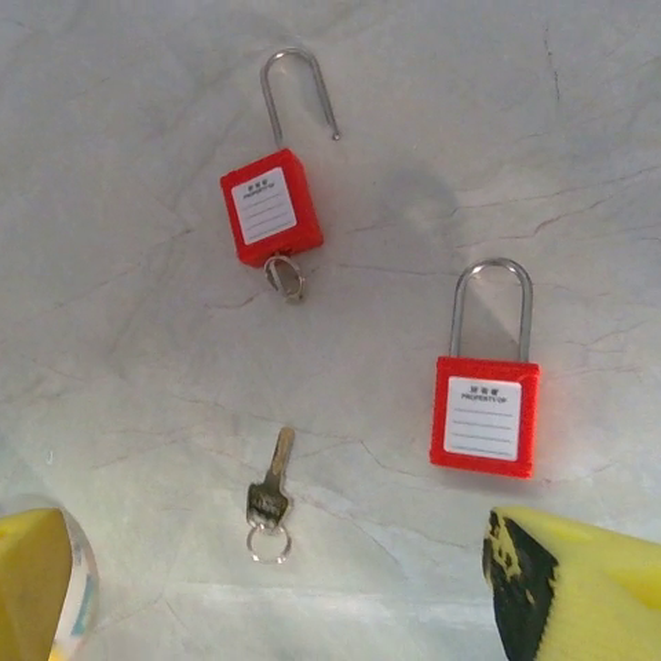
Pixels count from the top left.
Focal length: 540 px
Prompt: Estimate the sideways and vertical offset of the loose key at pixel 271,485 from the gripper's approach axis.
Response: right by 0.1 centimetres, then down by 11.3 centimetres

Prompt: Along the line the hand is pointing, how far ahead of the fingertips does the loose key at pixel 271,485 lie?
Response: 13.8 centimetres

